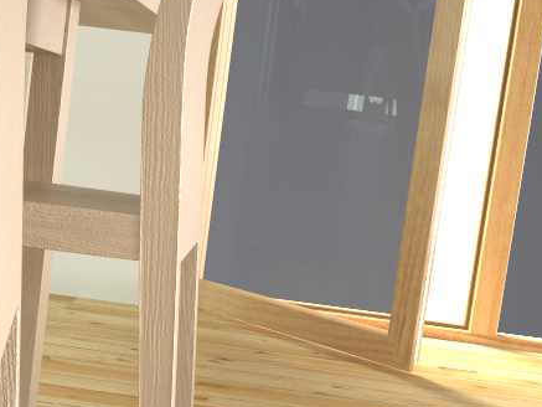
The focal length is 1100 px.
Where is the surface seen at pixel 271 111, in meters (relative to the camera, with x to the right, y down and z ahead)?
(0.00, -0.26, 3.14)

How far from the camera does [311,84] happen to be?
3028 millimetres

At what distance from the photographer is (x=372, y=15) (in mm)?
2887

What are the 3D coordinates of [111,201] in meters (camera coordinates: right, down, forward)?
(-0.20, 0.00, 1.34)

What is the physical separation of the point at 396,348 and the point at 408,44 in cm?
76

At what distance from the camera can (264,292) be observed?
10.2ft

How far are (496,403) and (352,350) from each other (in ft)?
1.42

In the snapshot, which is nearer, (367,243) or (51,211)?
(51,211)

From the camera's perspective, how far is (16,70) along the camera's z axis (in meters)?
0.75

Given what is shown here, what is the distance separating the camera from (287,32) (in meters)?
3.11

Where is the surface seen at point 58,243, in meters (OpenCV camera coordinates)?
(-0.23, 0.04, 1.19)

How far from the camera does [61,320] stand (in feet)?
9.37

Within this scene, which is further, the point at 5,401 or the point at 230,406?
the point at 230,406

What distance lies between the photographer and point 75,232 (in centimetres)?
119

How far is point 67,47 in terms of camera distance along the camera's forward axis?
68.4 inches

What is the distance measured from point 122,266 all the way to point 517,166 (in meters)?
1.22

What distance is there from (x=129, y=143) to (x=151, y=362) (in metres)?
2.09

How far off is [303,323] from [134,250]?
5.97 feet

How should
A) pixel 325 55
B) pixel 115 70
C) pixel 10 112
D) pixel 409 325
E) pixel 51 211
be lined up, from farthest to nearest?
pixel 115 70
pixel 325 55
pixel 409 325
pixel 51 211
pixel 10 112

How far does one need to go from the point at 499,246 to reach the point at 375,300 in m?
0.70

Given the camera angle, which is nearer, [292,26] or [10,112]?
[10,112]

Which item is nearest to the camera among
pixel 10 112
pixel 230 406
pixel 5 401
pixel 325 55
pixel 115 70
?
pixel 10 112

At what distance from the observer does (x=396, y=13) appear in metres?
2.83
